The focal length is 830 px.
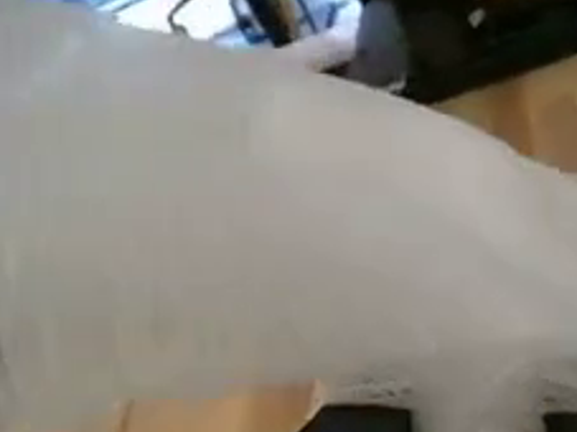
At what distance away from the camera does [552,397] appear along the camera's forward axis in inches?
3.33

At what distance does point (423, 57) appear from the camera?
0.57 m

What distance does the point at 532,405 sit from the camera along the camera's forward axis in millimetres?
85

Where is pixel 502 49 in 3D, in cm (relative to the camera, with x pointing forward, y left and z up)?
(55.0, -14.5, 11.2)

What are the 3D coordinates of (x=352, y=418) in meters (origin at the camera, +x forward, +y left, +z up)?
(0.082, -0.007, -0.020)

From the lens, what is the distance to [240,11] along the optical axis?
9.292ft

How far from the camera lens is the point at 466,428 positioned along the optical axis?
0.08m

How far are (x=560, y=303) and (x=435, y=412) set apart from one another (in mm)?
24

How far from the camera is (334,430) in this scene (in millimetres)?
79

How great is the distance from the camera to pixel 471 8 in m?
0.56

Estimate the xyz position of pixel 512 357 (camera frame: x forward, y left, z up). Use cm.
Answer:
(9.0, -2.5, -1.6)

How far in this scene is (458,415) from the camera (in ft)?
0.28

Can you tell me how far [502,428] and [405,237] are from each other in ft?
0.11

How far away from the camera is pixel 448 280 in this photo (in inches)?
4.07
